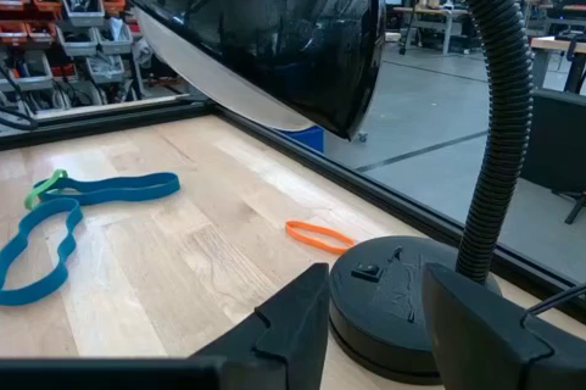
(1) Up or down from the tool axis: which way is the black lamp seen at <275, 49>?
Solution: up
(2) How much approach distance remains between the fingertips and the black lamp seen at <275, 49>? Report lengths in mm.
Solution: 67
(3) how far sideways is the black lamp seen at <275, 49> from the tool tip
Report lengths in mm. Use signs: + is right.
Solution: -34
